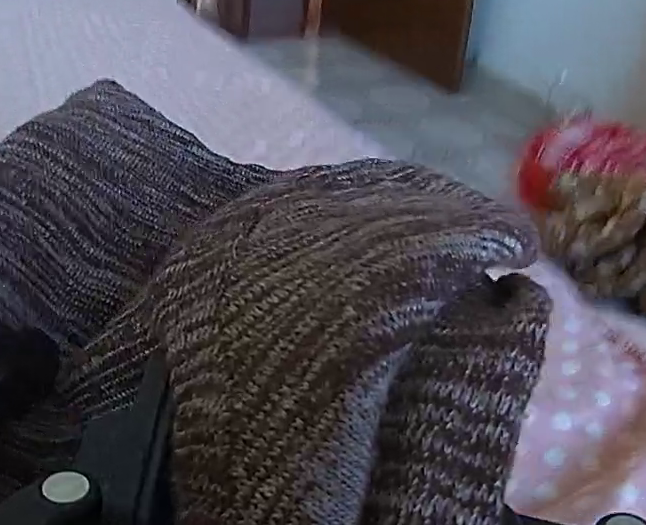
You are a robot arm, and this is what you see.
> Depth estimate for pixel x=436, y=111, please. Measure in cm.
206.7
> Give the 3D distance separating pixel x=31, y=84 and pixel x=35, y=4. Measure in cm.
34.5
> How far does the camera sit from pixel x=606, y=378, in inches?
11.2
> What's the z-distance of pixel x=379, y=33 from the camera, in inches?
97.4
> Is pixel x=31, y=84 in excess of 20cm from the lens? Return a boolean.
True
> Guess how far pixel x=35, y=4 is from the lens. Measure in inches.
29.7
